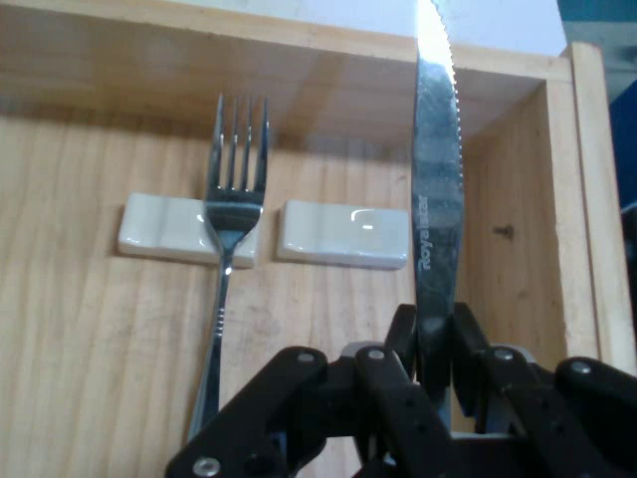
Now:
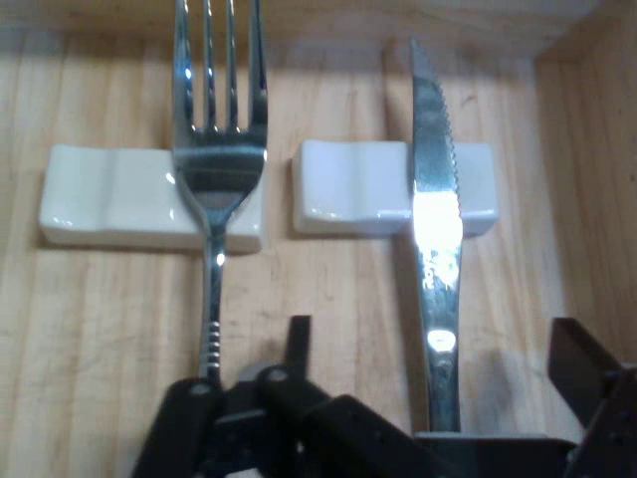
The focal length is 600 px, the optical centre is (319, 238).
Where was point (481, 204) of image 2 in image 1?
[398, 249]
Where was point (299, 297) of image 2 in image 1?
[276, 299]
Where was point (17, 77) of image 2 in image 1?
[106, 143]
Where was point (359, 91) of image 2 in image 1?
[328, 168]
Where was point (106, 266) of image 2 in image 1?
[154, 270]
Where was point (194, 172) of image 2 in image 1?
[216, 216]
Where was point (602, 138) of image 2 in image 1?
[484, 213]
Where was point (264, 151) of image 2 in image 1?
[261, 206]
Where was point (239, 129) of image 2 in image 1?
[247, 191]
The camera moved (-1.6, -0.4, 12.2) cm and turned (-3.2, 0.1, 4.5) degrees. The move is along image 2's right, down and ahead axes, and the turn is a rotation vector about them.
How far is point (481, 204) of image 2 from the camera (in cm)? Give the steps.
Same point in image 1: (398, 249)
Lens distortion: small
Without the rotation = (398, 249) rotated by (3.2, -0.1, -4.5) degrees = (396, 209)
Shift in x = 396 - 481 = -85 px
Pixels from centre = 396 - 319 = 77 px
Depth = (focal length · move right - pixels from centre · move ahead) / shift = (600 · (-1.6) - 77 · 12.2) / (-85) = (-960 - 939.4) / (-85) = -1899.4 / (-85) = 22.3 cm
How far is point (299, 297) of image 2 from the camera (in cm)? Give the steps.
Same point in image 1: (276, 299)
Lens distortion: small
Without the rotation = (276, 299) rotated by (3.2, -0.1, -4.5) degrees = (279, 269)
Shift in y = 269 - 297 = -28 px
Pixels from centre = 269 - 238 = 31 px
Depth = (focal length · move down - pixels from centre · move ahead) / shift = (600 · (-0.4) - 31 · 12.2) / (-28) = (-240 - 378.2) / (-28) = -618.2 / (-28) = 22.1 cm
